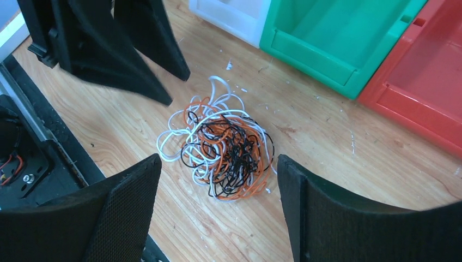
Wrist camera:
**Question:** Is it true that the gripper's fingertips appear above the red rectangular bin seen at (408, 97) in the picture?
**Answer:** no

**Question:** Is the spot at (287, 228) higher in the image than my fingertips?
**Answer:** no

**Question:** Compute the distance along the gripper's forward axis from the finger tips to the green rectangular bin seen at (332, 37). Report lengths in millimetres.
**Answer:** 186 millimetres

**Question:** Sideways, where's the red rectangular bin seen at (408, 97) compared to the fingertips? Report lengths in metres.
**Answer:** right: 0.162 metres

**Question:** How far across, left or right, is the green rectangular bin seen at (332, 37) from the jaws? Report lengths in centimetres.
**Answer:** right: 13.1 centimetres

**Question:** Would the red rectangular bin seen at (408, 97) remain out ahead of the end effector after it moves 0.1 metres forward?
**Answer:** no

